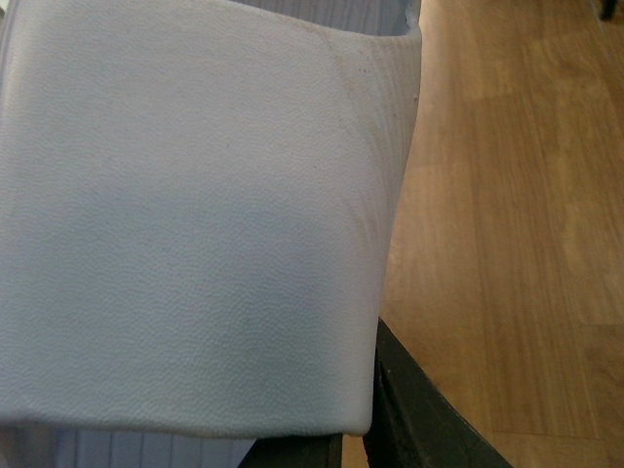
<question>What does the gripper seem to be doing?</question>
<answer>It seems to be picking up or moving a piece of footwear.</answer>
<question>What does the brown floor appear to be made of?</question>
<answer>Wood or wood-look planks</answer>
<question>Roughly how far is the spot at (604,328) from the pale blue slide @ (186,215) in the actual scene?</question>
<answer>I get 54.0 cm.</answer>
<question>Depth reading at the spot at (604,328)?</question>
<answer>Around 44.8 cm.</answer>
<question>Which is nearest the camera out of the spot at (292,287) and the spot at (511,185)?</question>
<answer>the spot at (292,287)</answer>
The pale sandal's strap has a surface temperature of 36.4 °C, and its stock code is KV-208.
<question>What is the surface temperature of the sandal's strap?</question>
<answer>The strap's surface temperature is 36.4 °C.</answer>
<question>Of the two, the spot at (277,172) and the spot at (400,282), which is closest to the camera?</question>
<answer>Going with the spot at (277,172).</answer>
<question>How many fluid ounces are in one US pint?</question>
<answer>16 fluid ounces</answer>
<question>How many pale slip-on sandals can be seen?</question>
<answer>Just one</answer>
